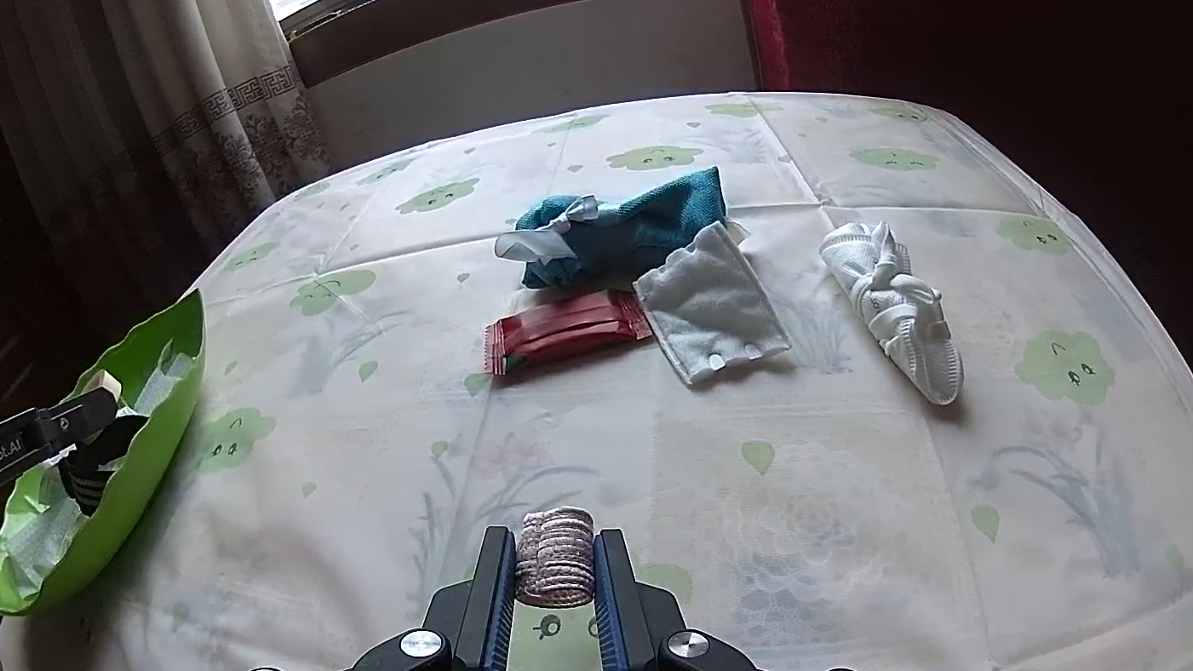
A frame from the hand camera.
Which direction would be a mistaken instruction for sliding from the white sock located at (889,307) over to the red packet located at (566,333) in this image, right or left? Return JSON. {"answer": "right"}
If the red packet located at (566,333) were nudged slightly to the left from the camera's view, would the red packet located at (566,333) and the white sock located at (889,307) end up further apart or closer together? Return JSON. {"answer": "further apart"}
